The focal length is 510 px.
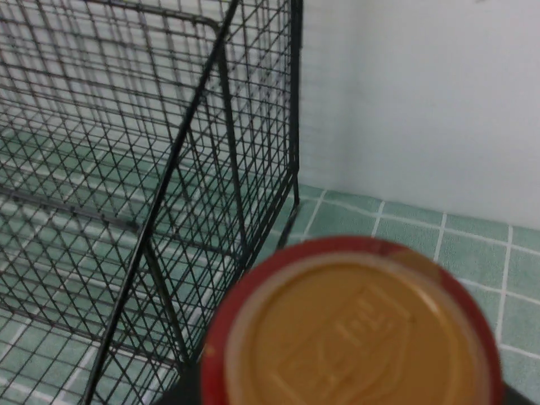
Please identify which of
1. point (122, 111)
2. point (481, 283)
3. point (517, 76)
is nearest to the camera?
point (517, 76)

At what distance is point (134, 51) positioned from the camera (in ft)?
1.213

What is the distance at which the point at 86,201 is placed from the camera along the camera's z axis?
1.419 feet

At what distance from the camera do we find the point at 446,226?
0.375 meters

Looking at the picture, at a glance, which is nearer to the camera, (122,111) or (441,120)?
(441,120)

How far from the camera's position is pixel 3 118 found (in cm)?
47.7

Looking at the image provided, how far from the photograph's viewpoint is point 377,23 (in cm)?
29.2

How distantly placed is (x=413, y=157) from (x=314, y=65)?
3.81 inches

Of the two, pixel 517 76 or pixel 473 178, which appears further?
pixel 473 178

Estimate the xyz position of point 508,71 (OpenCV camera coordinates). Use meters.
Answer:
(0.136, -0.075, 0.284)

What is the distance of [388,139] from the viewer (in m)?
0.353

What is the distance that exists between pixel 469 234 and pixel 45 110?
0.366m

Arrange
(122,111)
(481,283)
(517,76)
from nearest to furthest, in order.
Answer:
(517,76) < (481,283) < (122,111)

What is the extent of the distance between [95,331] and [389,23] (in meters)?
0.271

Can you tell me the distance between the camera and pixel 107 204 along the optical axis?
434 mm

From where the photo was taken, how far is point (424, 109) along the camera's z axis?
0.325m

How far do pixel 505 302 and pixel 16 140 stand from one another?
0.428 m

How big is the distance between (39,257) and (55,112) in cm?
13.3

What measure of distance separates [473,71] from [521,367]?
179 millimetres

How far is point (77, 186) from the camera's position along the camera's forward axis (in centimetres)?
44.4

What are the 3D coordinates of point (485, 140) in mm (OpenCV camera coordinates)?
(142, -41, 327)

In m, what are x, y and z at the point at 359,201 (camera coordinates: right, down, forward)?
(0.071, -0.001, 0.401)

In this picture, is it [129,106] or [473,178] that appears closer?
[473,178]
